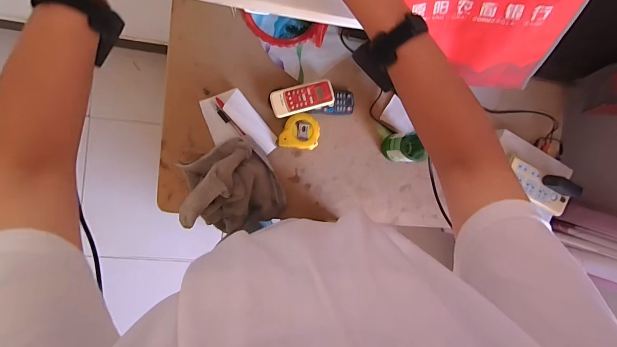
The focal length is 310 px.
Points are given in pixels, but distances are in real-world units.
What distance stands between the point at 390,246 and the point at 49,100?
1.168ft

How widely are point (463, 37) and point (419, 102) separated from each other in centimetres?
26.5

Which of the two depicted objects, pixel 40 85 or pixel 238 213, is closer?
pixel 40 85

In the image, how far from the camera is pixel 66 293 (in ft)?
0.722

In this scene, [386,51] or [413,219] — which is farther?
[413,219]

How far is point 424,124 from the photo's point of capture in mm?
346

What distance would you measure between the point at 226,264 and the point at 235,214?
1.019ft

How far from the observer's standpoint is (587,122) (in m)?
1.143

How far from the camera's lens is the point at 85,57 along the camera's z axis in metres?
0.310

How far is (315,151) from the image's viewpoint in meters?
0.702

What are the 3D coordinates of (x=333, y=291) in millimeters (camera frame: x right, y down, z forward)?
(21, 99, 260)

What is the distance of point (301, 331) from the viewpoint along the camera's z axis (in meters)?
0.231

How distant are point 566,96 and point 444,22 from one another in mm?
539

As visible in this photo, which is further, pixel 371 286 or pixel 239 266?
pixel 239 266

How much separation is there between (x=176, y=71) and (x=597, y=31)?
927mm

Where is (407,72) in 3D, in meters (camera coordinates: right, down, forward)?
(0.107, -0.110, 0.335)

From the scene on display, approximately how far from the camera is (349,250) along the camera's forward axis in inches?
12.57

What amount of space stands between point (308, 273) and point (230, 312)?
0.249ft

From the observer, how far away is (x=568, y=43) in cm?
75.3

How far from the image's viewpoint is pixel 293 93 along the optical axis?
647mm

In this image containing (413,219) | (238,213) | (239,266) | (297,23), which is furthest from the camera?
(413,219)

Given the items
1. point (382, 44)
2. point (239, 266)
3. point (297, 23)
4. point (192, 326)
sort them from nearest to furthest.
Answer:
1. point (192, 326)
2. point (239, 266)
3. point (382, 44)
4. point (297, 23)

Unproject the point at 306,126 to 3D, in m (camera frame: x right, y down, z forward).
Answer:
(-0.003, -0.099, 0.656)
